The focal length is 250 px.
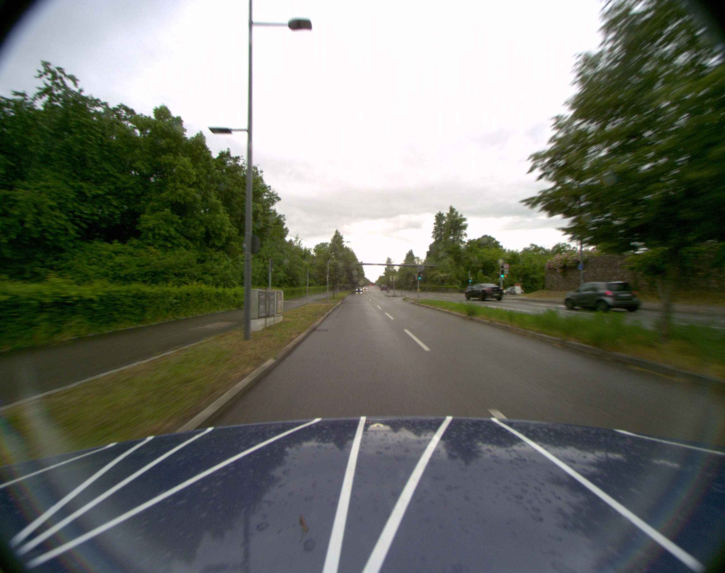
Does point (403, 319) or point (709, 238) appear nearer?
point (709, 238)

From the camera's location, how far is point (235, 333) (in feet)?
29.3

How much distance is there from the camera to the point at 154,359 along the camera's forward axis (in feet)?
18.4

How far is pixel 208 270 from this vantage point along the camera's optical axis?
18235 millimetres

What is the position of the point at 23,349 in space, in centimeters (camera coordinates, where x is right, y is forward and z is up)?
(-805, 601, -143)

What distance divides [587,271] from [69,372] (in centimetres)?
3120

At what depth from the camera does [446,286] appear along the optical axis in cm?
4995

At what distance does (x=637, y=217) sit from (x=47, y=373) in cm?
1110

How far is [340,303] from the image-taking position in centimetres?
2537

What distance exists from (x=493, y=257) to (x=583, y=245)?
52955 millimetres

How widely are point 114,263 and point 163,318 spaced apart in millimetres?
7332

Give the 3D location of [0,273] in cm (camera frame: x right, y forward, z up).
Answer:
(-1826, 1278, 79)

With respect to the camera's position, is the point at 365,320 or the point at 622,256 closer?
the point at 622,256

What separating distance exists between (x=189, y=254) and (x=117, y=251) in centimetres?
345

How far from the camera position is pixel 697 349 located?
5006mm

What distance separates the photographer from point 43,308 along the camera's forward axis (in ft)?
20.9

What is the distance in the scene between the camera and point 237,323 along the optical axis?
1115cm

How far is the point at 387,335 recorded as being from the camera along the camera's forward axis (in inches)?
349

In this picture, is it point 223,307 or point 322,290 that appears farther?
point 322,290

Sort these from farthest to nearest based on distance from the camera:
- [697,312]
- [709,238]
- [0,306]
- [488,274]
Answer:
[488,274], [697,312], [0,306], [709,238]

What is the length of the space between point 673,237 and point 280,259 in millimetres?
26376

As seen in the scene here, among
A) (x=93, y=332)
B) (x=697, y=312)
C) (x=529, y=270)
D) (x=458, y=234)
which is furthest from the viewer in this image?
(x=458, y=234)

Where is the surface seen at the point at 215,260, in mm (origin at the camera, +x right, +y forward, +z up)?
(-11413, 19560, 2182)
